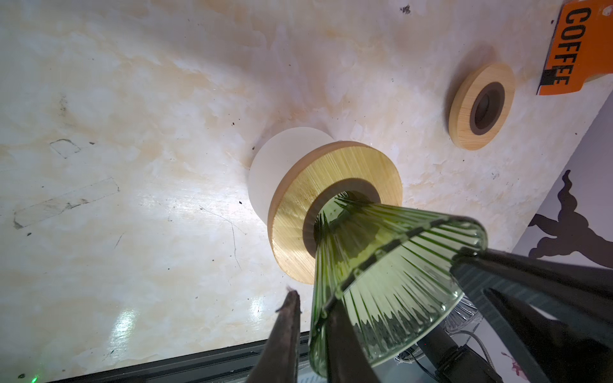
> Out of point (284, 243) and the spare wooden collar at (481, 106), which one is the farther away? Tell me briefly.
the spare wooden collar at (481, 106)
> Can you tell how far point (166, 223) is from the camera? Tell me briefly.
Looks like 7.7 inches.
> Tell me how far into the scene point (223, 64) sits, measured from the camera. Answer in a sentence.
It's roughly 6.7 inches from the lens.
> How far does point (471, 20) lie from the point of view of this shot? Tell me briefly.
About 9.7 inches from the camera.
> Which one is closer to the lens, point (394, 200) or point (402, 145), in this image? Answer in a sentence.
Point (394, 200) is closer.
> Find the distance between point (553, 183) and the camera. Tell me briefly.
Estimated at 19.5 inches.
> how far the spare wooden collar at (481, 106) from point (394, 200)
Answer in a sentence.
My estimate is 9.1 inches.
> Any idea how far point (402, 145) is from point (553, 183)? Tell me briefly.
Roughly 19.8 inches in a straight line.
